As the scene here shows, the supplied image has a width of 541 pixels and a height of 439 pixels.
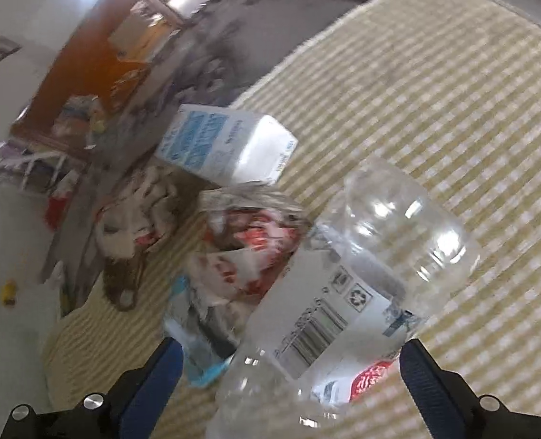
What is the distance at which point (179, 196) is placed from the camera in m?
0.23

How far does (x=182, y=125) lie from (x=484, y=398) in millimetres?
246

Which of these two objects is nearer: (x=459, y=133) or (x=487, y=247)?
(x=487, y=247)

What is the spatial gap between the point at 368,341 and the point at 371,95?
152 mm

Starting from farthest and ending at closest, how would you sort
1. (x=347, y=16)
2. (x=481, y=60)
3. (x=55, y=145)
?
(x=55, y=145), (x=347, y=16), (x=481, y=60)

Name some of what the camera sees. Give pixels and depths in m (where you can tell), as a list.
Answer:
- checked tablecloth (504, 143): 0.116 m
- white-and-blue carton (223, 143): 0.181 m
- clear plastic bottle (338, 318)

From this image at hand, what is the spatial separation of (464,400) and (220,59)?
374 millimetres

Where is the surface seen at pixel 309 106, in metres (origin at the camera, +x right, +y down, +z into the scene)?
(0.027, -0.083, 0.201)

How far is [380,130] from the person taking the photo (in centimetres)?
16.3

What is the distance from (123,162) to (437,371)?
43.6cm

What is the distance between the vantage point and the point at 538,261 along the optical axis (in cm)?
9.2

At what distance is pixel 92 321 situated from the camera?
324 mm

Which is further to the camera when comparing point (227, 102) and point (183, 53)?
point (183, 53)

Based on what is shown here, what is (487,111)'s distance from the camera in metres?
0.12

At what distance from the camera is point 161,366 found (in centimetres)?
8.5

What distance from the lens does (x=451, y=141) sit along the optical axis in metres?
0.14

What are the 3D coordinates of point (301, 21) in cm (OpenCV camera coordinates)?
(2.7, -20.6, 24.9)

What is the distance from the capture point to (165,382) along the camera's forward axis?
0.09m
